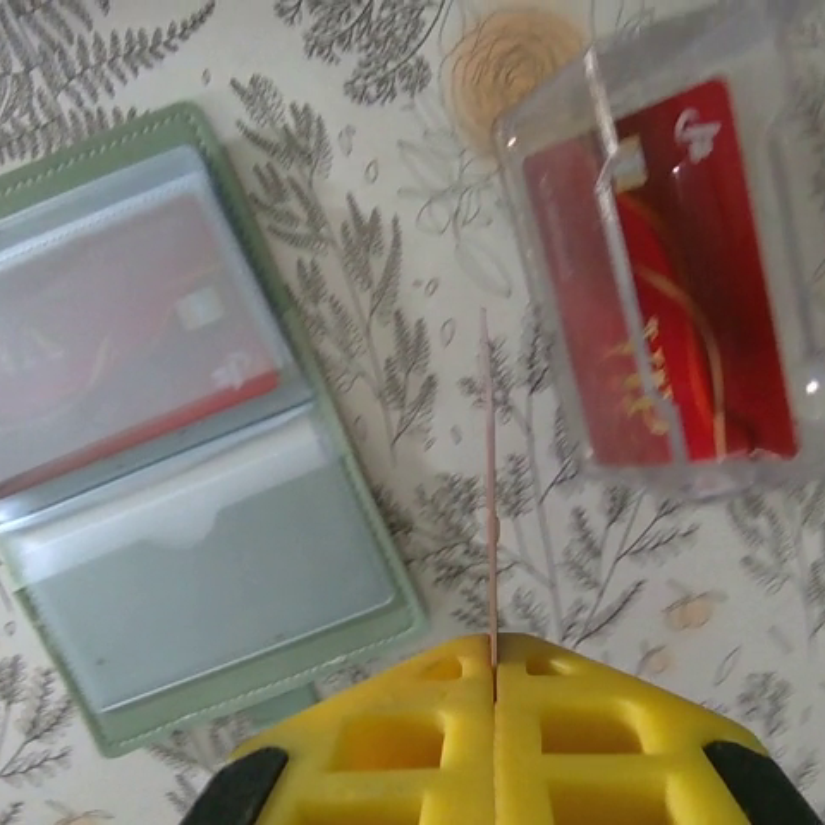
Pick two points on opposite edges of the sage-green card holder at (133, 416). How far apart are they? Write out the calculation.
Physical size ≈ 15.9 cm
Edge pixels: (27, 167), (256, 705)
Size in pixels = √((256 − 27)² + (705 − 167)²) = 585 px
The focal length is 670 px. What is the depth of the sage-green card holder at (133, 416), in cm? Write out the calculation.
Distance from the camera = focal length × physical size / size in pixels = 670 × 15.9 / 585 = 18.2 cm
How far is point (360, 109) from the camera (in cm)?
17.9
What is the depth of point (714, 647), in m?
0.21
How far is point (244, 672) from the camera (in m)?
0.19
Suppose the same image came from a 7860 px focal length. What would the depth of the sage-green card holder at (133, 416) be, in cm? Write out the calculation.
Distance from the camera = focal length × physical size / size in pixels = 7860 × 15.9 / 585 = 213.6 cm
